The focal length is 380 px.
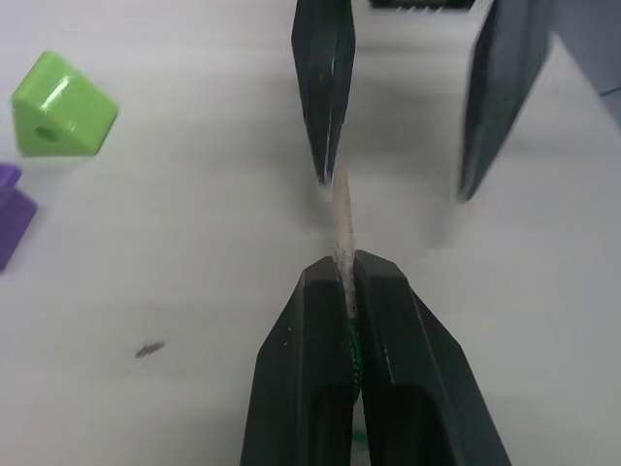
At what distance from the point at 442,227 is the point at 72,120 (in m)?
0.14

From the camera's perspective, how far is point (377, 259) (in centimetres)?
9.1

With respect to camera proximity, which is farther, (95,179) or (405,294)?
(95,179)

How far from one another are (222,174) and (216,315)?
2.17 inches

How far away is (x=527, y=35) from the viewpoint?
0.305 ft

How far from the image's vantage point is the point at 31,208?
0.427 feet

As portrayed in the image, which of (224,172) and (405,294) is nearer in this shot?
(405,294)

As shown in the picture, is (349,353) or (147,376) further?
(147,376)

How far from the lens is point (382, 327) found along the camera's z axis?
0.216 feet

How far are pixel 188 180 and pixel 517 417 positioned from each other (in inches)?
4.76

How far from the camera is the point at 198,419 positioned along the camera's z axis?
0.290ft

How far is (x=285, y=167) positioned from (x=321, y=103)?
36 millimetres

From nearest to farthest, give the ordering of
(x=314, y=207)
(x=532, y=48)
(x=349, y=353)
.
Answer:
(x=349, y=353) < (x=532, y=48) < (x=314, y=207)

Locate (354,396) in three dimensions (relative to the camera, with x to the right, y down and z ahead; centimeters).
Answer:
(0.7, 2.6, 6.1)

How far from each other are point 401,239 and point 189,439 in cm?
7.7

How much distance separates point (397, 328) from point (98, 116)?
5.76 inches

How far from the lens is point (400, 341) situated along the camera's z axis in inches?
2.50

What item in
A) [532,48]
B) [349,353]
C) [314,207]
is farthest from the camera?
[314,207]

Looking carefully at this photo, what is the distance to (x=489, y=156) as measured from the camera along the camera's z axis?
9.9 centimetres

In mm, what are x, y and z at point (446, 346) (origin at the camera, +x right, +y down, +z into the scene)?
(24, 20, 65)

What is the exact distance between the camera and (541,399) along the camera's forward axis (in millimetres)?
88

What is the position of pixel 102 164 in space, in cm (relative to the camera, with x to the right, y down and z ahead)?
(-7.9, -2.6, 14.6)

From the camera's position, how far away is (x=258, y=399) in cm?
6.0
